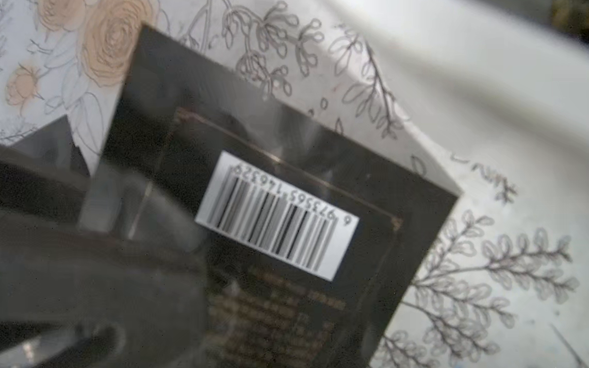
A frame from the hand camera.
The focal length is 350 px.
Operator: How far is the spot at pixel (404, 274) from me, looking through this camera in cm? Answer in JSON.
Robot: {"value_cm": 8.7}
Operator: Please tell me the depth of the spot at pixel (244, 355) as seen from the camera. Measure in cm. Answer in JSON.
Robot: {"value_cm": 8.1}
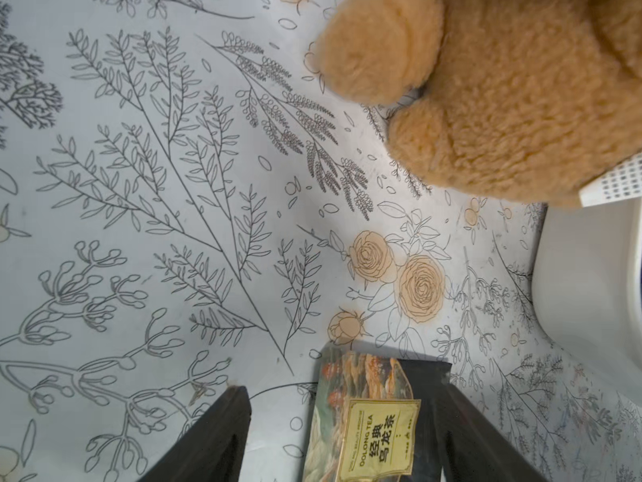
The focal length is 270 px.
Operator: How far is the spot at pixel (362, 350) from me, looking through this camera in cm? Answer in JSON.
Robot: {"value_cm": 14.5}
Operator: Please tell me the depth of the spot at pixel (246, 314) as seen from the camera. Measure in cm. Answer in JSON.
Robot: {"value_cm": 12.5}
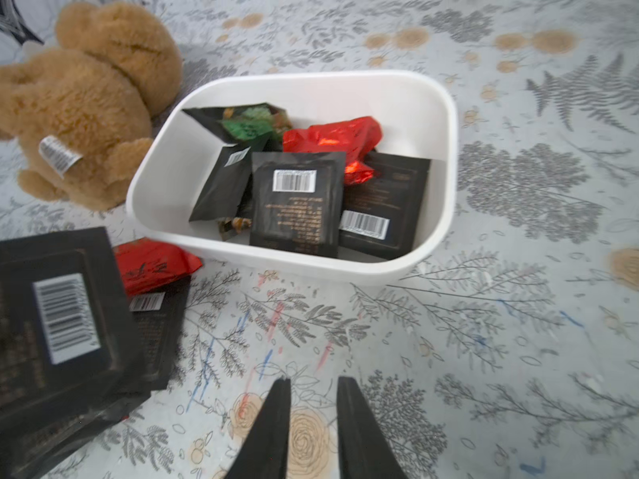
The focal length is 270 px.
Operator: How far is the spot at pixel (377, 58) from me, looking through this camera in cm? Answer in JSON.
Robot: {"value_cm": 32.9}
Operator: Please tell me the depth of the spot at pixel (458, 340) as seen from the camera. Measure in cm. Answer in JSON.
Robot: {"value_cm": 18.6}
